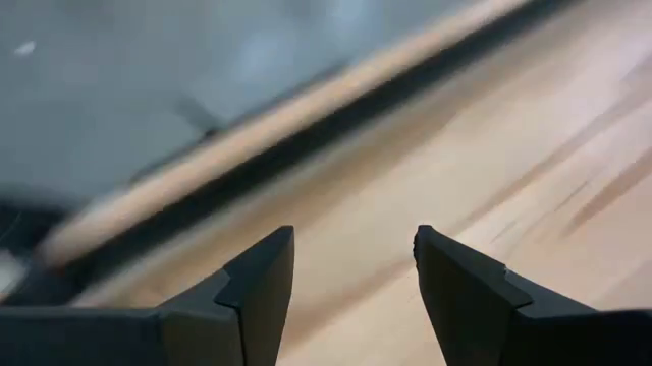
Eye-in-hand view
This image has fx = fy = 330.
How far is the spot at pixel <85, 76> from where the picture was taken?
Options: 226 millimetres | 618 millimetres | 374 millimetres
226 millimetres
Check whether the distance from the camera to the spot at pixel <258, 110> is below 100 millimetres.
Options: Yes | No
No
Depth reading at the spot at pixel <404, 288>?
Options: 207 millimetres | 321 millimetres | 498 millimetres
207 millimetres
